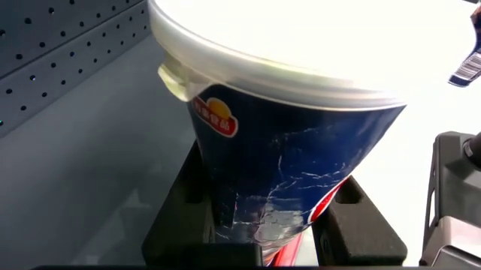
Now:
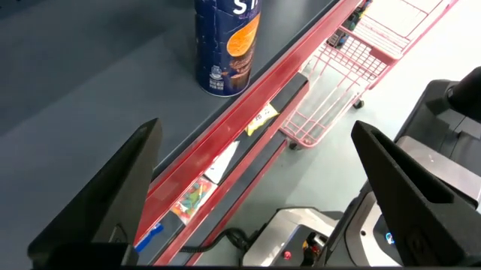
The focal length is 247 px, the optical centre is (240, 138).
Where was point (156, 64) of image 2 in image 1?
[139, 239]
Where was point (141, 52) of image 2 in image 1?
[113, 222]
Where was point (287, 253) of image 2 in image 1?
out of view
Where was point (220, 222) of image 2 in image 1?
out of view
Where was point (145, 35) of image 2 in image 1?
[115, 189]
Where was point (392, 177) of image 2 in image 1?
on the gripper
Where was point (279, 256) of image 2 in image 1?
out of view
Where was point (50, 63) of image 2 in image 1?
out of view
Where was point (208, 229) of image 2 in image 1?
out of view
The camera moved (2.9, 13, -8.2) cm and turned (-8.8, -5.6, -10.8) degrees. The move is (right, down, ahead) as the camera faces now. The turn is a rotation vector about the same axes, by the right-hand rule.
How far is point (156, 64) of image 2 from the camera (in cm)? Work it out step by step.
Match in image 1: (139, 239)
Lens distortion: small
With the camera's turn undone = (139, 239) rotated by (8.8, 5.6, 10.8) degrees = (157, 178)
Disparity in y = 178 − 64 = 114 px
Pixels from centre = 178 − 138 = 40 px
Depth = (focal length × move down − pixels from centre × move ahead) ÷ disparity = (247 × 13 − 40 × (-8.2)) ÷ 114 = (3211 − (-328)) ÷ 114 = 3539 ÷ 114 = 31.0 cm
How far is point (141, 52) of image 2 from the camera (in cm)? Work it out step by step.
Match in image 1: (113, 222)
Lens distortion: small
With the camera's turn undone = (113, 222) rotated by (8.8, 5.6, 10.8) degrees = (137, 158)
Disparity in y = 158 − 52 = 106 px
Pixels from centre = 158 − 138 = 20 px
Depth = (focal length × move down − pixels from centre × move ahead) ÷ disparity = (247 × 13 − 20 × (-8.2)) ÷ 106 = (3211 − (-164)) ÷ 106 = 3375 ÷ 106 = 31.8 cm
